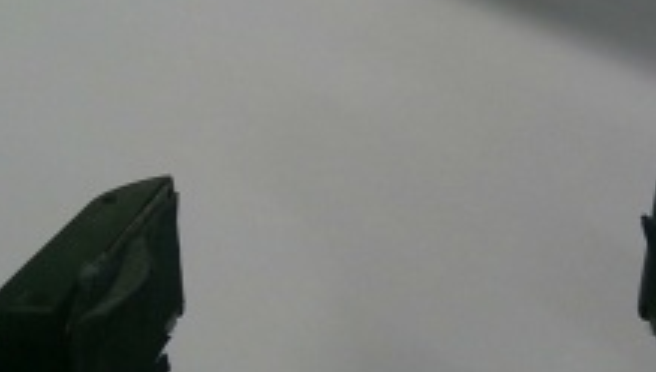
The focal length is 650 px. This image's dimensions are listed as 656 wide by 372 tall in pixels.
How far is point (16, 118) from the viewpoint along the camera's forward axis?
256 mm

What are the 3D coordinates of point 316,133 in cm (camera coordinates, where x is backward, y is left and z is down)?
(-22.7, 0.4, -1.8)

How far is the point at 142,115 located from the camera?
0.804 ft

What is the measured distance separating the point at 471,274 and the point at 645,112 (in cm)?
7.8

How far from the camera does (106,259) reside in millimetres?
76

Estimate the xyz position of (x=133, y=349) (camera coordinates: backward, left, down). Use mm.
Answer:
(-81, 24, 20)

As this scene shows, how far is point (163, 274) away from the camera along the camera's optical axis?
0.297ft

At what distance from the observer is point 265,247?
21.4cm

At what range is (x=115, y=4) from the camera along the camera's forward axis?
27.0 centimetres

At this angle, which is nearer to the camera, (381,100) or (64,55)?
(381,100)

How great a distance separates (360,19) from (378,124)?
46 mm

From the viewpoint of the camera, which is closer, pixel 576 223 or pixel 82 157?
pixel 576 223

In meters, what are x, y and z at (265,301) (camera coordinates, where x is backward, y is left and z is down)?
(-0.207, 0.020, 0.036)

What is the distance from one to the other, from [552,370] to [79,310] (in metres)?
0.148

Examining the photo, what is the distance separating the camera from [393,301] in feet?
0.651

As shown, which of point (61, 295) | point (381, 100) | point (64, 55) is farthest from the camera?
point (64, 55)

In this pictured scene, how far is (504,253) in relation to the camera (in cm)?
19.7

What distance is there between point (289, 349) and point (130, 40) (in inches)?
5.53

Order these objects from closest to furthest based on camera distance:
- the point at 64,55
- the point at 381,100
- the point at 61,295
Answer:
the point at 61,295 → the point at 381,100 → the point at 64,55

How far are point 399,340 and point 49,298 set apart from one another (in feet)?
0.457

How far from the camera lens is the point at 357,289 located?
0.202 meters

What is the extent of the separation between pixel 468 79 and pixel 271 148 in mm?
73

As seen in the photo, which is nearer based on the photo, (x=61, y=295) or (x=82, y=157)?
(x=61, y=295)
